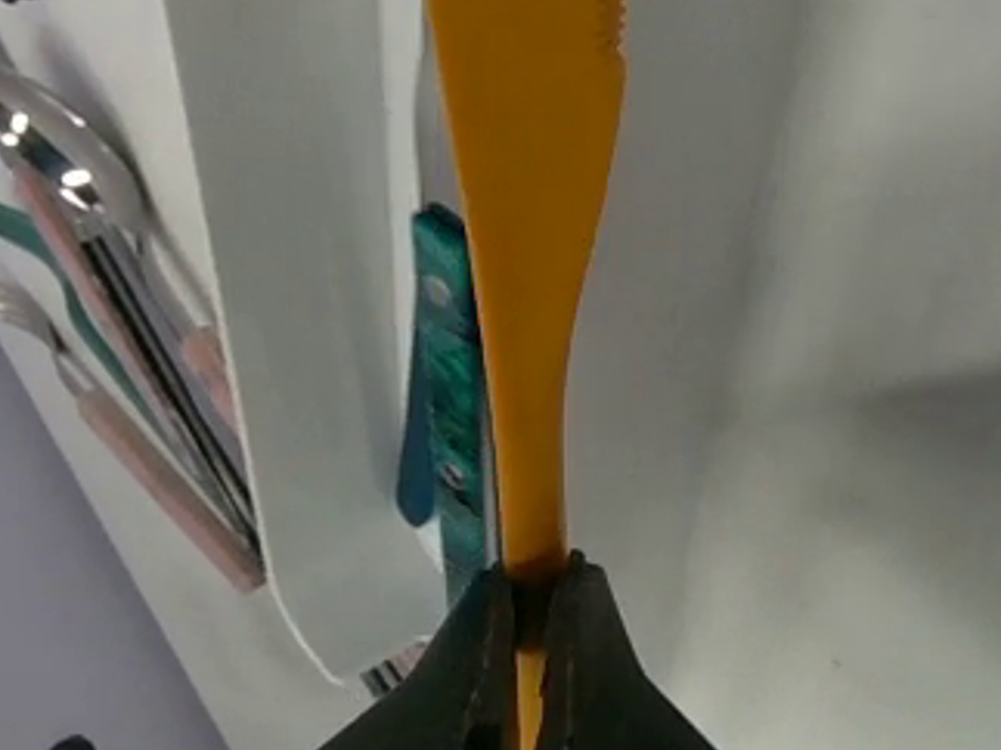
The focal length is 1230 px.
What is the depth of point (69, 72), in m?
0.322
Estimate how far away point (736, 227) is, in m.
0.139
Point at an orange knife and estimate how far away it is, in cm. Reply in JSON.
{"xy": [522, 51], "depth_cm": 9.0}
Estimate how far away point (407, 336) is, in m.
0.236
